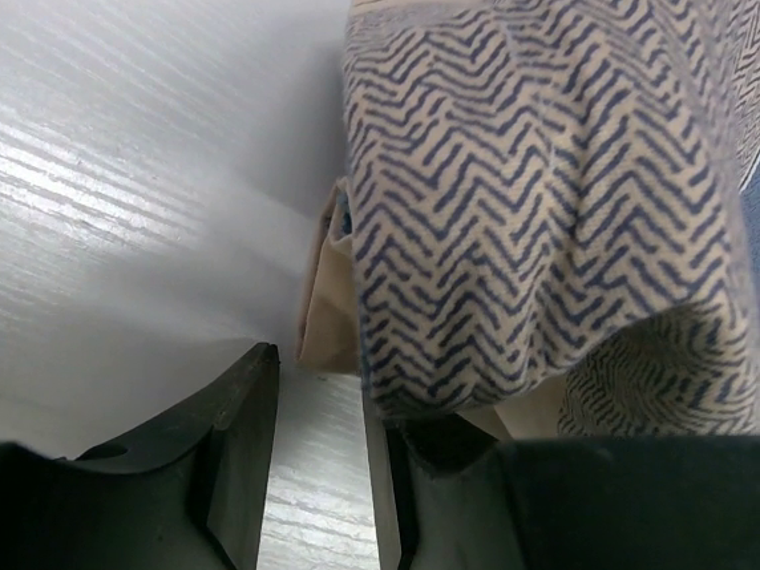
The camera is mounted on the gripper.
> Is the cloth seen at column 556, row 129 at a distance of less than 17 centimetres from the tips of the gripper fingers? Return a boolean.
True
